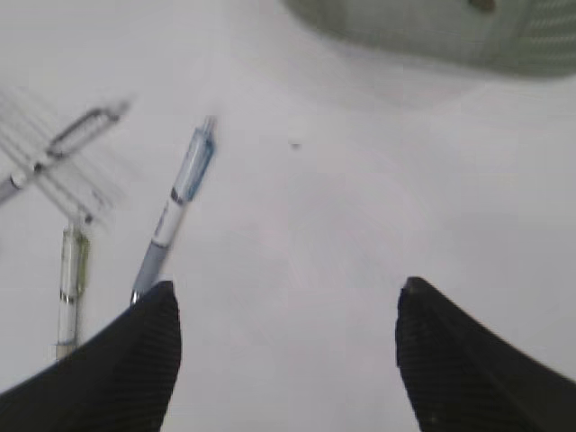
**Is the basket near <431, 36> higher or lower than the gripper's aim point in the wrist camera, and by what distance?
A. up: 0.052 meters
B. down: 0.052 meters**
A. up: 0.052 meters

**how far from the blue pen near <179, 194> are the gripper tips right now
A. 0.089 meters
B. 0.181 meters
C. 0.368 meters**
B. 0.181 meters

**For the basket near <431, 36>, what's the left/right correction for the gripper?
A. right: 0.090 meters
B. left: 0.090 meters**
A. right: 0.090 meters

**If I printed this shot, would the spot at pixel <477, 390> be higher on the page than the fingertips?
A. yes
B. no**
B. no

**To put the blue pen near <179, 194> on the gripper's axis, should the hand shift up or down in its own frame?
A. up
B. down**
B. down

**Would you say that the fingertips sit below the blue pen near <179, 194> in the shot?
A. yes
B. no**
A. yes

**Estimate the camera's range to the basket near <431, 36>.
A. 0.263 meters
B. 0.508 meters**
A. 0.263 meters

